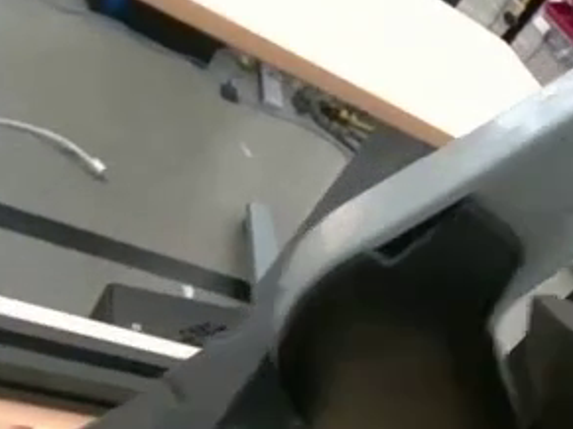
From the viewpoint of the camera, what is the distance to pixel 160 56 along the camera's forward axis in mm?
2183

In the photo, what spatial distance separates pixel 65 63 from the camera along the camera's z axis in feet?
6.166

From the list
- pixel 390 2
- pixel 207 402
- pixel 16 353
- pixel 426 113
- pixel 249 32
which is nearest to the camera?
pixel 207 402

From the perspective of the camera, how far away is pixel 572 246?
87 mm

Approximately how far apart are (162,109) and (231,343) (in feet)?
6.320

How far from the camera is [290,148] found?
213.7cm

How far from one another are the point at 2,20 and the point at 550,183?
6.728ft

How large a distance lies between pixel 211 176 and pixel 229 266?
0.340 m

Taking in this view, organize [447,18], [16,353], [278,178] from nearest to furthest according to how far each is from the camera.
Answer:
[16,353]
[447,18]
[278,178]

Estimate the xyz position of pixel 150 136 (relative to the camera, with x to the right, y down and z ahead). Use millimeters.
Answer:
(-369, -215, 1821)

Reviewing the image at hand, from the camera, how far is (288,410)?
0.097 metres

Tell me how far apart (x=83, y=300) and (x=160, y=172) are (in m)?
0.500

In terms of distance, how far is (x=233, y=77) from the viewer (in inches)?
90.04

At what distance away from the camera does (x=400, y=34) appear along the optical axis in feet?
3.089

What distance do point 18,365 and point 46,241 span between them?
4.073 feet

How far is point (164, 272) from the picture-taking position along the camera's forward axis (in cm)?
147.6

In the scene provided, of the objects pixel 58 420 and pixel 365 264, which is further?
pixel 58 420

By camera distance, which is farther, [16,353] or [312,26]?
[312,26]

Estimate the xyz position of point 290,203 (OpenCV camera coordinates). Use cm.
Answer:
(1.7, -3.2, 191.1)

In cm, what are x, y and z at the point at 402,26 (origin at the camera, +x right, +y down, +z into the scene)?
(18.4, -29.5, 98.8)

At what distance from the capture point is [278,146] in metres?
2.116

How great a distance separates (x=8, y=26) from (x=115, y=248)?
0.831 metres
